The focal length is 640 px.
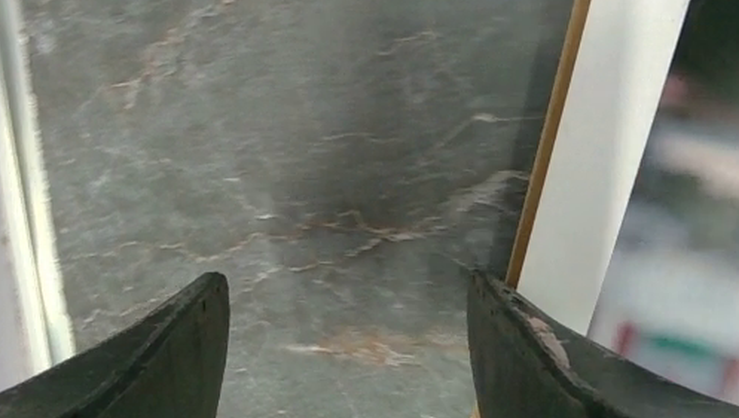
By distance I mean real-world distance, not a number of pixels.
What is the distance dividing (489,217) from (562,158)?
2.1cm

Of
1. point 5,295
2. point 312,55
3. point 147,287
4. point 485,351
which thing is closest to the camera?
point 485,351

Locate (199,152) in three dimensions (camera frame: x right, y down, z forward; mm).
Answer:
(-46, -15, 171)

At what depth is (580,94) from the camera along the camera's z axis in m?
0.130

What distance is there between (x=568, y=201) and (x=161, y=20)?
0.111m

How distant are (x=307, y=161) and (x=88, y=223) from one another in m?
0.080

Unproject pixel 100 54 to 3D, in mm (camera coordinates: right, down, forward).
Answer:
(-74, -43, 175)

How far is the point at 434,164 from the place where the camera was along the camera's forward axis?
0.485 feet

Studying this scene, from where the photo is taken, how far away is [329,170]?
6.24 inches

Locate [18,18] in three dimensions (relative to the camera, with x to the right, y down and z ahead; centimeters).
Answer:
(-10.3, -5.6, 18.4)

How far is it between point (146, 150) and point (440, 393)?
10.3cm

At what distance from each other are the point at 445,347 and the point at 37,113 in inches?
5.40

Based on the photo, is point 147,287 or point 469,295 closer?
point 469,295

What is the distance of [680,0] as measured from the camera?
0.387 feet

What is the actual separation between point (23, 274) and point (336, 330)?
0.188 m

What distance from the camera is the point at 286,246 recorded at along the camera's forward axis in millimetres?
169

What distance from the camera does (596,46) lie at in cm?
12.6

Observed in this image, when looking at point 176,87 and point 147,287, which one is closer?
point 176,87

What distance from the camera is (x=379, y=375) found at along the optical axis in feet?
0.555

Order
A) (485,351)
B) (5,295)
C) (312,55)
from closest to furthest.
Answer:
(485,351), (312,55), (5,295)

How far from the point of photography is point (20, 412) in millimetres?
71

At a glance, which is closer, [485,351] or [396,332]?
[485,351]

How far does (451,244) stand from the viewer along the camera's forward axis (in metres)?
0.151
